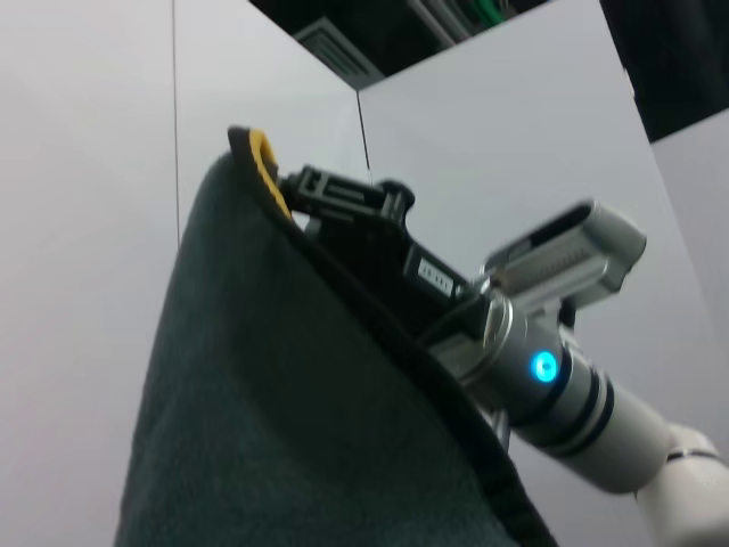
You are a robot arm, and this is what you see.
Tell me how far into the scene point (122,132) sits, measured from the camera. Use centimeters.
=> 63.6 centimeters
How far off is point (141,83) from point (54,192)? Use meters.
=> 0.174 meters
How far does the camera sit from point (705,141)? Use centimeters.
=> 140.7 centimeters
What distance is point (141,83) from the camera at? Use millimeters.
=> 679 millimeters
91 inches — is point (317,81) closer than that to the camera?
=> yep
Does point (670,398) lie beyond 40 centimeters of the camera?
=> yep
